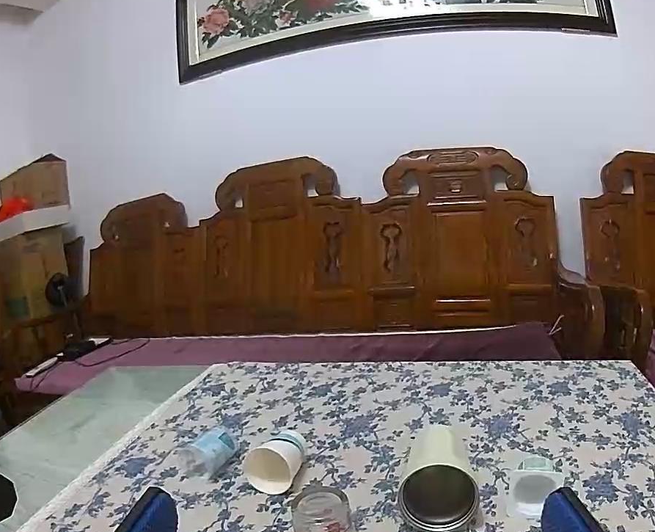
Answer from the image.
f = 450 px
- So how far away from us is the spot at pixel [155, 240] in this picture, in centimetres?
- 199.3 centimetres.
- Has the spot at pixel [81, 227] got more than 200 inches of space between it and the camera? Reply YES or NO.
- NO.
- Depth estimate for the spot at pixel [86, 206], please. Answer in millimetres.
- 2174 millimetres.
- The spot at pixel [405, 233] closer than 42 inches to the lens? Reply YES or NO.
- NO.
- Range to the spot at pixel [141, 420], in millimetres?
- 822 millimetres.
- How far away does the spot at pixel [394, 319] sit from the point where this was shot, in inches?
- 63.5 inches.
